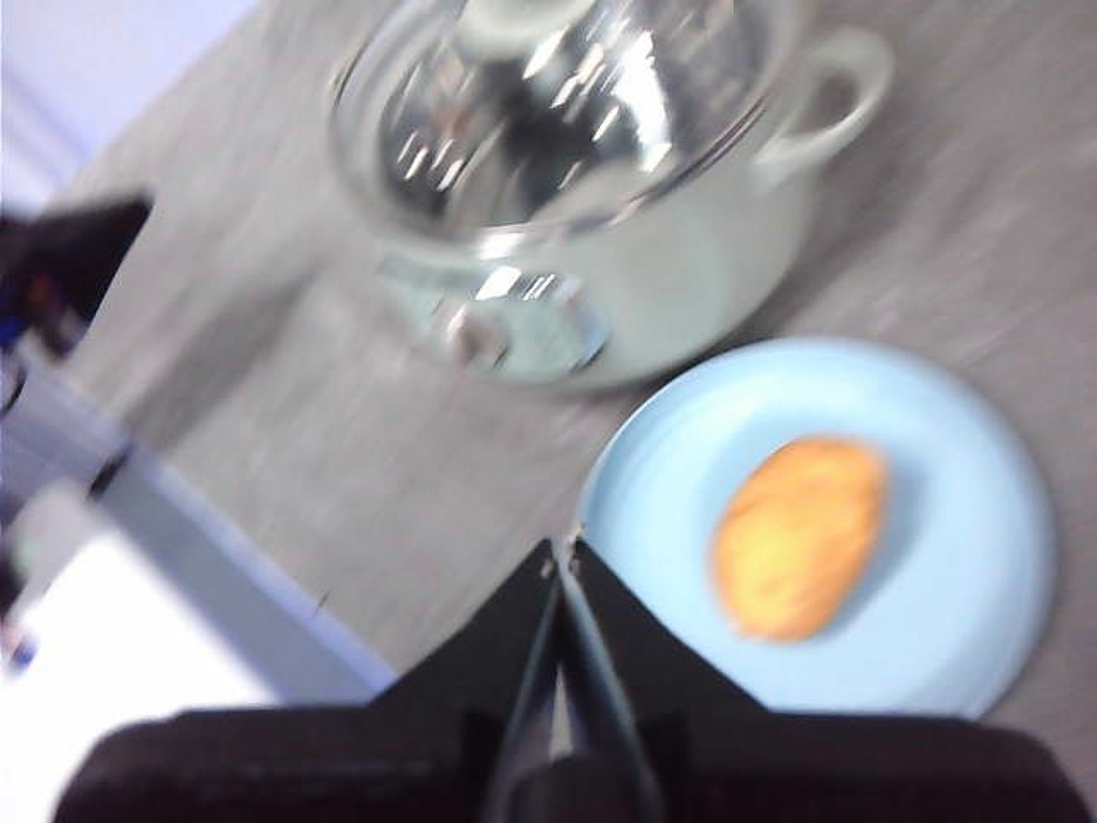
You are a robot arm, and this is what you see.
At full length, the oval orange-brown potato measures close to 3.5 inches.
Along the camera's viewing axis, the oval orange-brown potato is 12.2 inches out.
